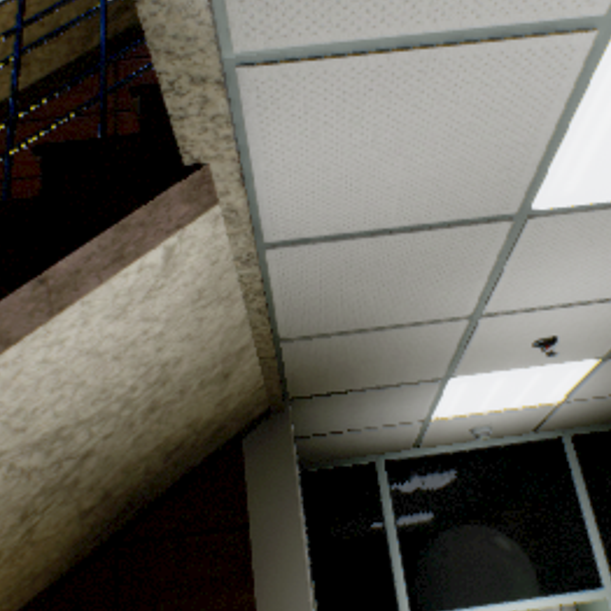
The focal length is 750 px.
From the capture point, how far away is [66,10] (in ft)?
16.4

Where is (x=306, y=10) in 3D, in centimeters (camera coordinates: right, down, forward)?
(0, -69, 169)

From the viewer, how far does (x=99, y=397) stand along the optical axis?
2.73 meters

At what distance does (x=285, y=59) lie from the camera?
185 centimetres

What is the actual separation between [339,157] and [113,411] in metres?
1.36

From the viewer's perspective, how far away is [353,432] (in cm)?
557

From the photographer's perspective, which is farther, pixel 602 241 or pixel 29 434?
pixel 602 241

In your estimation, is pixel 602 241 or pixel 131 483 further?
pixel 131 483

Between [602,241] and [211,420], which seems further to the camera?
[211,420]

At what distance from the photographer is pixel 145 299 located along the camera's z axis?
7.91 feet

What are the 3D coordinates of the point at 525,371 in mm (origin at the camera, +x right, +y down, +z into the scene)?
(1381, 398, 4684)

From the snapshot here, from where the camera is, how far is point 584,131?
7.50ft

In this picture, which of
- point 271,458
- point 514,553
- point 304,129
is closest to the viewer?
point 304,129

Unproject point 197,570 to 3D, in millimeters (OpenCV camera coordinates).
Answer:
(-584, 1419, 4231)

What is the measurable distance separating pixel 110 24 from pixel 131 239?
3879mm

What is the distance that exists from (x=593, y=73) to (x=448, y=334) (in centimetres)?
200

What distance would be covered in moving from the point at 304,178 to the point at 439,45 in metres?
0.66

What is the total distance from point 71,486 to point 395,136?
79.4 inches

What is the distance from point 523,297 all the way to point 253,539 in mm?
2003

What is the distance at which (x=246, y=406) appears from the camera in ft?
13.3

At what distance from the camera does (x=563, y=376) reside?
193 inches

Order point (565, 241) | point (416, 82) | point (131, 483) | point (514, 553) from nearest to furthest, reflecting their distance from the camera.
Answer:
point (416, 82)
point (565, 241)
point (131, 483)
point (514, 553)

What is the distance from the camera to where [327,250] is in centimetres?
283
